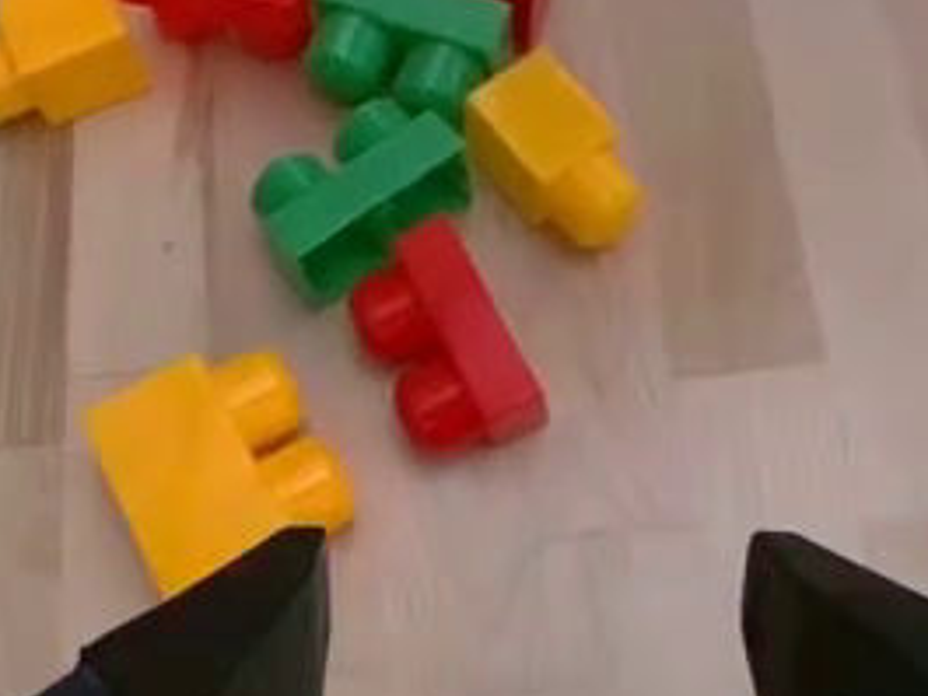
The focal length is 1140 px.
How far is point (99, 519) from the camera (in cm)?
33.7
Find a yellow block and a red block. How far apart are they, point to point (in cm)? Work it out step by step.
Yellow block: at (61, 68), depth ≈ 36.1 cm
Red block: at (425, 316), depth ≈ 33.0 cm
Offset across the image ≈ 14.2 cm
Depth offset = 36.1 - 33.0 = 3.1 cm
Total distance = sqrt(offset across the image^2 + depth offset^2) = sqrt(14.2^2 + 3.1^2) = 14.5 cm
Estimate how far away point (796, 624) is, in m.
0.09
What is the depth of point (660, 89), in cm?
38.3
